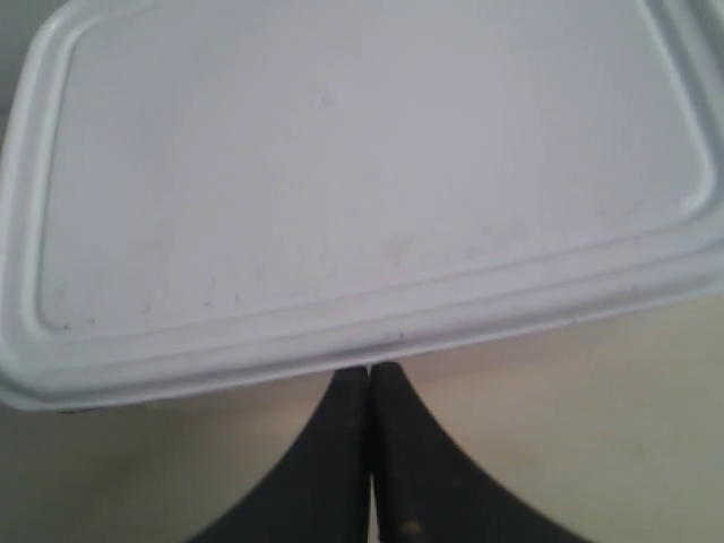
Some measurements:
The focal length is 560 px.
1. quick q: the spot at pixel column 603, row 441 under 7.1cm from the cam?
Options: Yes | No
No
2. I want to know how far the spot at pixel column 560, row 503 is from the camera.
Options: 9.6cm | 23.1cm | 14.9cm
14.9cm
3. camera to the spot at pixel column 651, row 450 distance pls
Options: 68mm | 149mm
149mm
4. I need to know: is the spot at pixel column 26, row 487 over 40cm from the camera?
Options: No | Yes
No
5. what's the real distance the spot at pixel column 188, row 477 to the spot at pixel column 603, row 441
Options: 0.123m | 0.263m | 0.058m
0.123m
